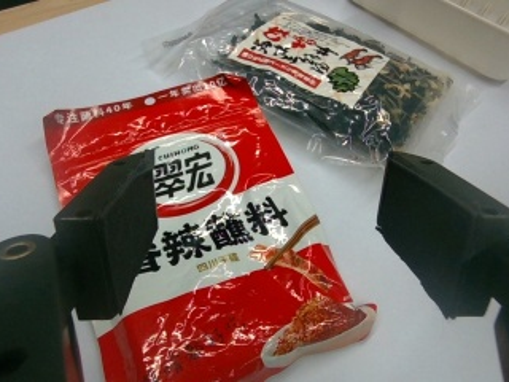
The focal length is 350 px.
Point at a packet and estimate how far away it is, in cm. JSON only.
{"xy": [350, 91], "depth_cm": 27.7}
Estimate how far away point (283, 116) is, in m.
0.271
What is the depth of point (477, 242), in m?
0.074
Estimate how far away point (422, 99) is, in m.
0.300
